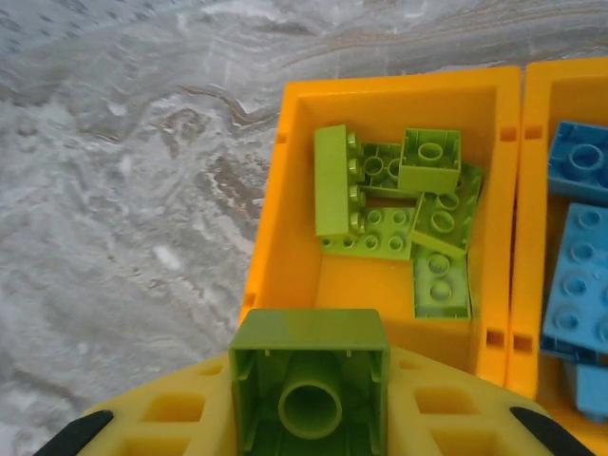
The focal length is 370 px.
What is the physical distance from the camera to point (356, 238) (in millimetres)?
225

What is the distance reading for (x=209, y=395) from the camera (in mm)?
69

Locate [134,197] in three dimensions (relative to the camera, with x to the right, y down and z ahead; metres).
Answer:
(-0.159, -0.029, 0.344)

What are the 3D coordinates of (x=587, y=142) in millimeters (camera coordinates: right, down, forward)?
(138, -42, 180)

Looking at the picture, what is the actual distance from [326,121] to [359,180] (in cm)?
4.1

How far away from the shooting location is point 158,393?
0.230ft

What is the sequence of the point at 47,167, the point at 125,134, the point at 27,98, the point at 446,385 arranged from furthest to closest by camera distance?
the point at 27,98 > the point at 47,167 > the point at 125,134 > the point at 446,385

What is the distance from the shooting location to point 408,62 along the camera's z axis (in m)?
0.275

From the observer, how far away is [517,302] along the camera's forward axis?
145 mm

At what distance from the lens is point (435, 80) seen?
0.597ft

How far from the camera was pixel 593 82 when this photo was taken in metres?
0.156

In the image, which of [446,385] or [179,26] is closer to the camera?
[446,385]

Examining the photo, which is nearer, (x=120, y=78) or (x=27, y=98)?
(x=120, y=78)

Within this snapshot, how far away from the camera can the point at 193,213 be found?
0.314m

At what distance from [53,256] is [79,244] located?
3.5cm

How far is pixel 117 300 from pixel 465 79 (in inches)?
12.28

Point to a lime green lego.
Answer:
[311, 375]

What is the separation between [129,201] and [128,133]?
74mm
